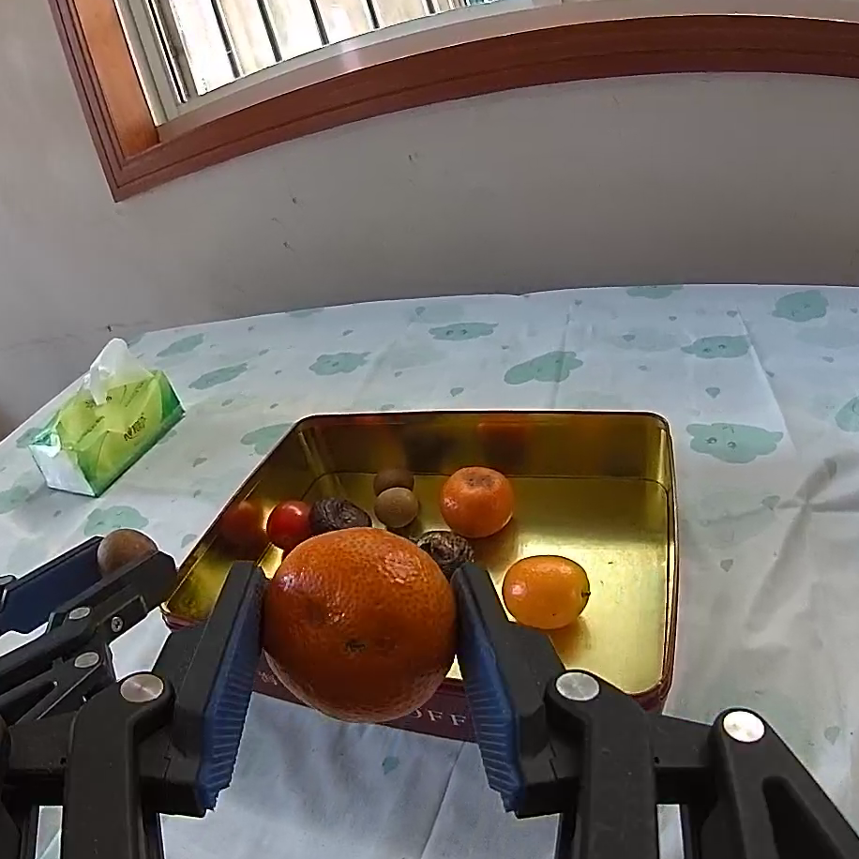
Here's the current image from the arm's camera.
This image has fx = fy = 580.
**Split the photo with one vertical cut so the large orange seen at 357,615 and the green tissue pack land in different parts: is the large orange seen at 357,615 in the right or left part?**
right

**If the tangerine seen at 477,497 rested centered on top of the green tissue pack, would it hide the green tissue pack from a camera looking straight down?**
no

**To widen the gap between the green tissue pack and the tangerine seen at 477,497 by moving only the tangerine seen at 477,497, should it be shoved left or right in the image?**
right

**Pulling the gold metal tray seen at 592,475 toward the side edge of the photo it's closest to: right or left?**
right

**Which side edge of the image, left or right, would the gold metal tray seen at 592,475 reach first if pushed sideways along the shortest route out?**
right

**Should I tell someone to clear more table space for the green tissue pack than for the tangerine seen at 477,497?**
yes

